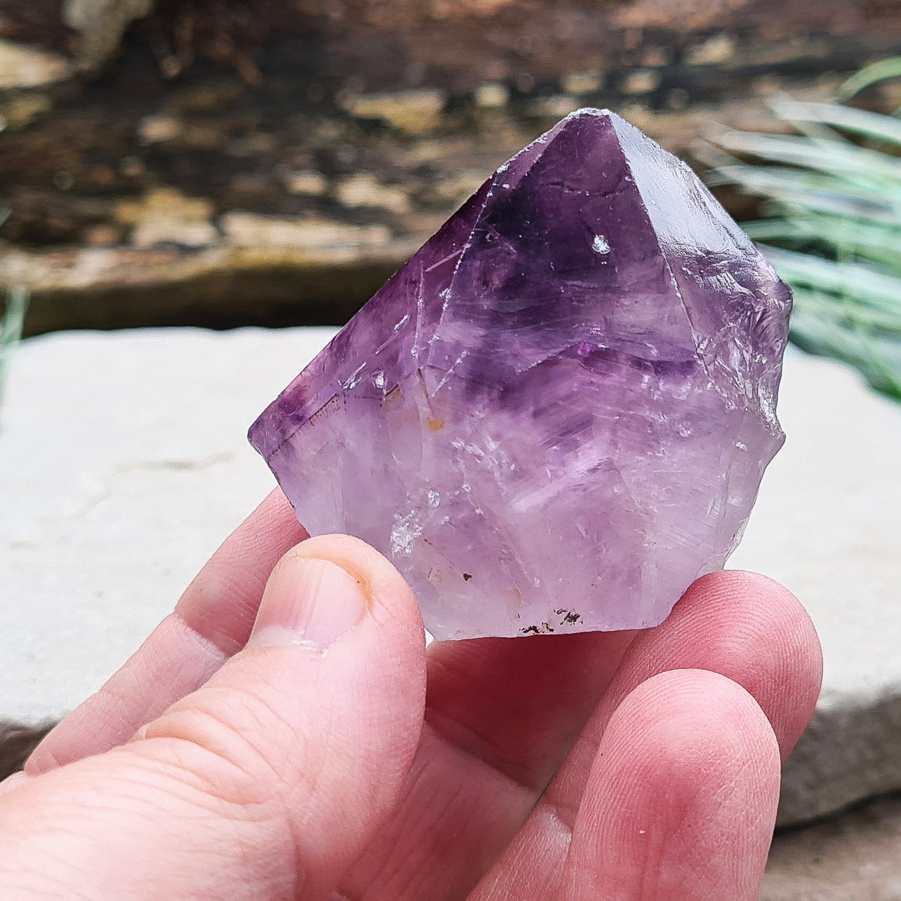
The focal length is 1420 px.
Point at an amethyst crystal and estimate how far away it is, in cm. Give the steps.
Pixel: (550, 394)
Edges: (395, 563), (722, 210)
Size in pixels = sqrt((722 - 395)**2 + (563 - 210)**2) = 481 px
Real size ~ 6.2 cm
Depth = focal length * real size / size in pixels = 1420 * 6.2 / 481 = 18.3 cm
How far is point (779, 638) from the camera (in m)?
0.192
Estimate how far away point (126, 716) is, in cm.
21.5
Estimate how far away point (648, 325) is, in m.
0.181
